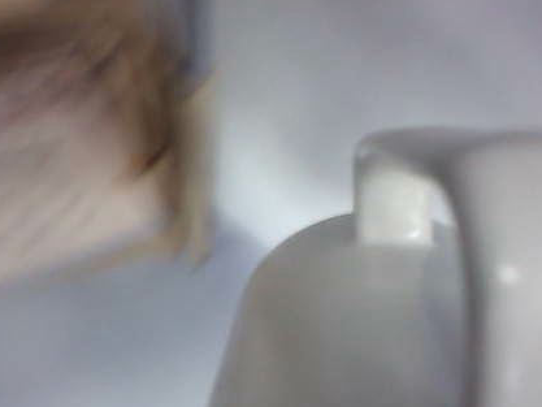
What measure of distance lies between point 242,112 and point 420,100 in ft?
0.253

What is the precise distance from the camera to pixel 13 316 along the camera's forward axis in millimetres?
222

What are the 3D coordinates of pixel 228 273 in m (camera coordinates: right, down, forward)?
(-0.018, 0.029, 0.240)

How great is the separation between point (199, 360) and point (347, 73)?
13.4cm

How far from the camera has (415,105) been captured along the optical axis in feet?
0.842

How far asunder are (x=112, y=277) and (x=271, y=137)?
8.5cm

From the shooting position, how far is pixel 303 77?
0.806ft

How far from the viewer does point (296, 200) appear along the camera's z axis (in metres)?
0.246

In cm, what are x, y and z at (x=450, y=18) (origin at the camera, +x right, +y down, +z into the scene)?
(7.6, -7.8, 25.9)

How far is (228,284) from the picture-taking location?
0.240 metres

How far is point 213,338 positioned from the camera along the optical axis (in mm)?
239

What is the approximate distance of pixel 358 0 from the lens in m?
0.250

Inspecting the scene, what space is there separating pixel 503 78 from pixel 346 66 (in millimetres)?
71

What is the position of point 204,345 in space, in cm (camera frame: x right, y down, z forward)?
(-2.7, 5.8, 23.8)

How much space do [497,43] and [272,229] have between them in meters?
0.127

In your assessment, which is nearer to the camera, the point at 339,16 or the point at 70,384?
the point at 70,384

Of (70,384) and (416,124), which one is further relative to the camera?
(416,124)

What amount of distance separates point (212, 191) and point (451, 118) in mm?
108

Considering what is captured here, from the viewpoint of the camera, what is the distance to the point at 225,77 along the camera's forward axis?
23.9 cm

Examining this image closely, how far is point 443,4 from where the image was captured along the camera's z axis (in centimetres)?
25.9
